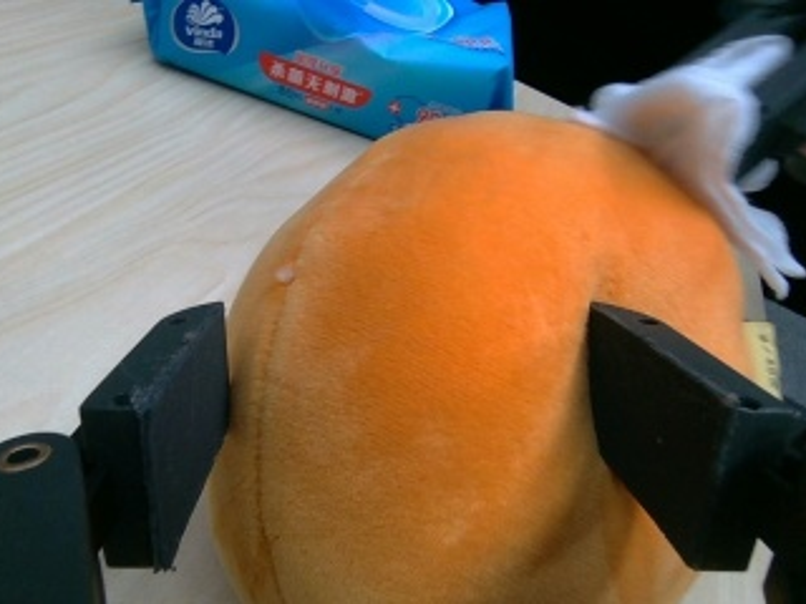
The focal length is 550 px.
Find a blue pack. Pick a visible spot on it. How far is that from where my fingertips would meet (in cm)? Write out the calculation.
Where the fingertips would meet: pixel (401, 338), depth ~ 11.4 cm
Blue pack: pixel (379, 66), depth ~ 27.4 cm
Forward = object depth - fingertip depth = 27.4 - 11.4 = 16.0 cm
Right of the fingertips ~ 0.2 cm
Down from the fingertips ~ -12.6 cm
Straight-line distance = sqrt(forward**2 + right**2 + down**2) = sqrt(16.0**2 + 0.2**2 + (-12.6)**2) = 20.4 cm
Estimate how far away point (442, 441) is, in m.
0.08
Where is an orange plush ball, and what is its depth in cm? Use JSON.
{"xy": [416, 484], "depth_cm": 7.9}
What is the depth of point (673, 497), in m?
0.07
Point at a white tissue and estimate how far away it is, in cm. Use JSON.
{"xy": [683, 114], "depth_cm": 10.9}
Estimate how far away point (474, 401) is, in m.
0.08
